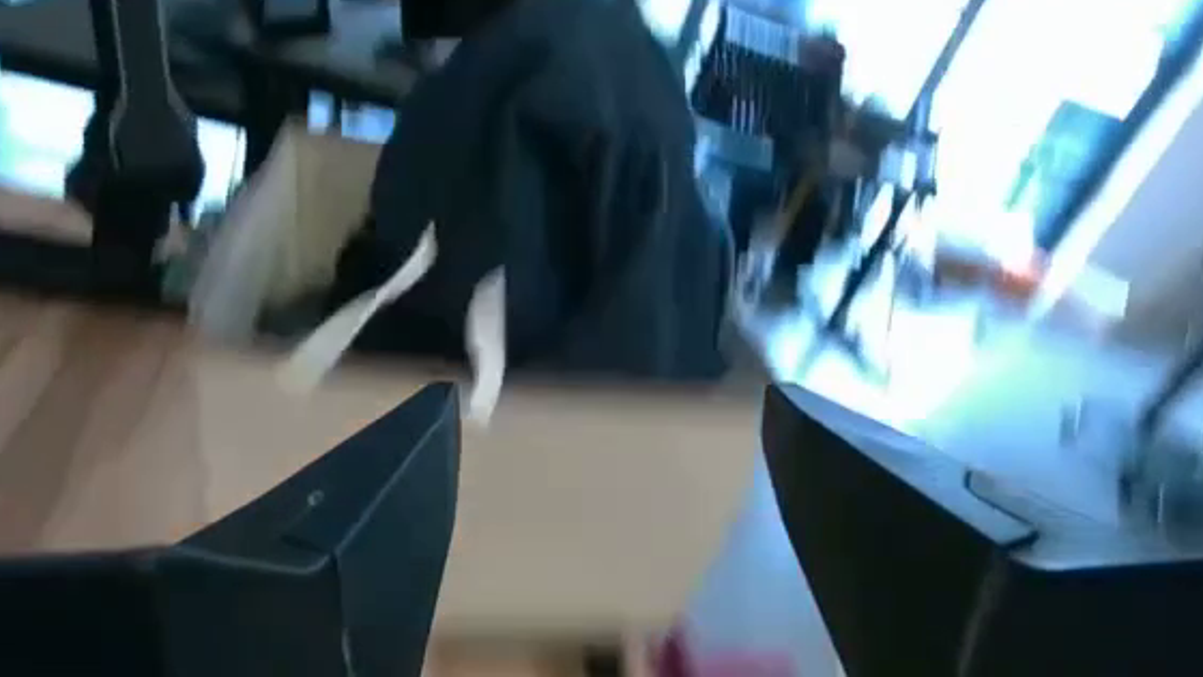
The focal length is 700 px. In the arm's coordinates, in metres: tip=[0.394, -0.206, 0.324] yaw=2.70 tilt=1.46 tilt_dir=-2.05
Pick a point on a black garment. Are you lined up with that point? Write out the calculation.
Black garment: pixel (574, 153)
Going straight down, the gripper lands: below the picture
Offset right in the picture ≈ -0.002 m
Offset up in the picture ≈ 0.201 m
Picture right, in the arm's axes = (cos(yaw), sin(yaw)) = (cos(2.70), sin(2.70)) = (-0.904, 0.427)
Picture up, in the arm's axes = (-sin(yaw), cos(yaw)) = (-0.427, -0.904)
Move = offset right × picture right + offset up × picture up = -0.002 × (-0.904, 0.427) + 0.201 × (-0.427, -0.904) = (-0.084, -0.183) m
Goal = tip + move = (0.394, -0.206) + (-0.084, -0.183) = (0.310, -0.389) m
Length of the move = √((-0.084)² + (-0.183)²) = 0.201 m
Lined up (within 0.02 m)? 0.201 ≥ 0.02, so no
